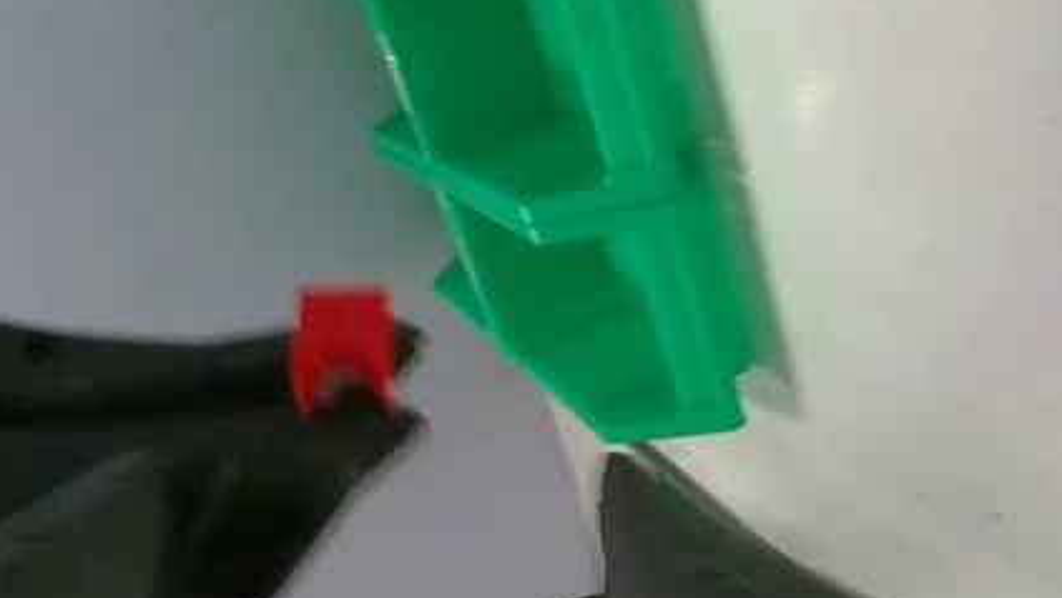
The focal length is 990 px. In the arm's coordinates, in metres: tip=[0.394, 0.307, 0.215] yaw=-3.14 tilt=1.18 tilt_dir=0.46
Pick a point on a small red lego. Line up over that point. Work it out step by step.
Small red lego: at (347, 340)
Spot straight below the gripper: right of the image
Offset right in the image ≈ -0.025 m
Offset up in the image ≈ -0.015 m
Image right, in the arm's axes = (cos(yaw), sin(yaw)) = (cos(-3.14), sin(-3.14)) = (-1.000, -0.002)
Image up, in the arm's axes = (-sin(yaw), cos(yaw)) = (0.002, -1.000)
Move = offset right · image right + offset up · image up = -0.025 · (-1.000, -0.002) + (-0.015) · (0.002, -1.000) = (0.025, 0.015) m
Target = tip + move = (0.394, 0.307) + (0.025, 0.015) = (0.419, 0.322) m
Length of the move = √(0.025² + 0.015²) = 0.029 m
Already lined up (within 0.02 m)? 0.029 ≥ 0.02, so no
